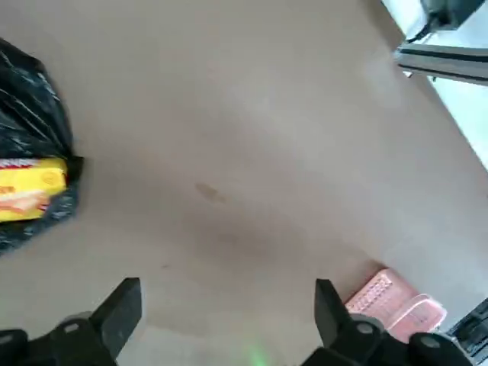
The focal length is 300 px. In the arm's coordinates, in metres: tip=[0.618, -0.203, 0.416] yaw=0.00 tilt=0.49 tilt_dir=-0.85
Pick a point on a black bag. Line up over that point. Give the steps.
Black bag: pixel (34, 126)
Going straight down, the gripper lands at: (163, 110)
Error right in the picture ~ -0.189 m
Error up in the picture ~ -0.001 m
Picture right, in the arm's axes = (cos(yaw), sin(yaw)) = (cos(0.00), sin(0.00)) = (1.000, 0.000)
Picture up, in the arm's axes = (-sin(yaw), cos(yaw)) = (0.000, 1.000)
Move = error right * picture right + error up * picture up = -0.189 * (1.000, 0.000) + (-0.001) * (0.000, 1.000) = (-0.189, -0.001) m
Goal = tip + move = (0.618, -0.203) + (-0.189, -0.001) = (0.429, -0.204) m
Length of the move = sqrt((-0.189)**2 + (-0.001)**2) = 0.189 m
Lined up to begin with (within 0.02 m)? 0.189 >= 0.02, so no
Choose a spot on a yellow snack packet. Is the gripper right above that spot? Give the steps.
Yellow snack packet: pixel (29, 181)
Going straight down, the gripper lands at: (163, 110)
Error right in the picture ~ -0.220 m
Error up in the picture ~ -0.084 m
Picture right, in the arm's axes = (cos(yaw), sin(yaw)) = (cos(0.00), sin(0.00)) = (1.000, 0.000)
Picture up, in the arm's axes = (-sin(yaw), cos(yaw)) = (0.000, 1.000)
Move = error right * picture right + error up * picture up = -0.220 * (1.000, 0.000) + (-0.084) * (0.000, 1.000) = (-0.220, -0.084) m
Goal = tip + move = (0.618, -0.203) + (-0.220, -0.084) = (0.398, -0.287) m
Length of the move = sqrt((-0.220)**2 + (-0.084)**2) = 0.235 m
Lined up (within 0.02 m)? 0.235 >= 0.02, so no
